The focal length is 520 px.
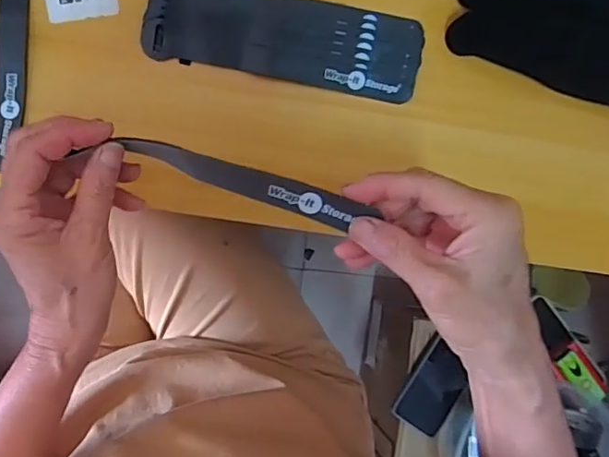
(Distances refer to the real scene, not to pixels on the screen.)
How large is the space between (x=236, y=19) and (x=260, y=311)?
0.756ft

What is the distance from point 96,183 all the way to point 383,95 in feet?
0.731

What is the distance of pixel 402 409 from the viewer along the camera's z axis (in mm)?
754

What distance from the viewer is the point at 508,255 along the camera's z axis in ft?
0.873

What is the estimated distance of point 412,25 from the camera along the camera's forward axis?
39.5cm

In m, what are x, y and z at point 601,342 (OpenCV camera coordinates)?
(0.581, 0.226, 1.135)

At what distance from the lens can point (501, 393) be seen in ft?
0.951

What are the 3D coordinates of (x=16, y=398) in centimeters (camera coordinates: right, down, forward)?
(-15.3, 9.0, 25.9)

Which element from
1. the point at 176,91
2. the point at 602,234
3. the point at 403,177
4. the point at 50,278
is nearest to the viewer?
the point at 50,278

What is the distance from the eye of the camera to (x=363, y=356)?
911 millimetres

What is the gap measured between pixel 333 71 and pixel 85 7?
0.597 feet

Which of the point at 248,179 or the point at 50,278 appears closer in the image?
the point at 50,278

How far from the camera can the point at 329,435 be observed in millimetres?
374

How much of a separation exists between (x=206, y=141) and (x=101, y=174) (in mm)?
111

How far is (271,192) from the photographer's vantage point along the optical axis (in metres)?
0.288

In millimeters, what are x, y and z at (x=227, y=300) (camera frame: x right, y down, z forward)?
(-66, 59, 426)

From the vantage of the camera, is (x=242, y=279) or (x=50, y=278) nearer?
(x=50, y=278)

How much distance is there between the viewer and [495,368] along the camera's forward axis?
28.0 cm

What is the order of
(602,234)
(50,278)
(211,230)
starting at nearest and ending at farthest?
(50,278), (211,230), (602,234)

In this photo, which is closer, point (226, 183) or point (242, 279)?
point (226, 183)

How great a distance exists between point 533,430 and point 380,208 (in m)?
0.139

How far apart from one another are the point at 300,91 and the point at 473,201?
0.161m

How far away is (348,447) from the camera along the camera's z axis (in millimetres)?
382
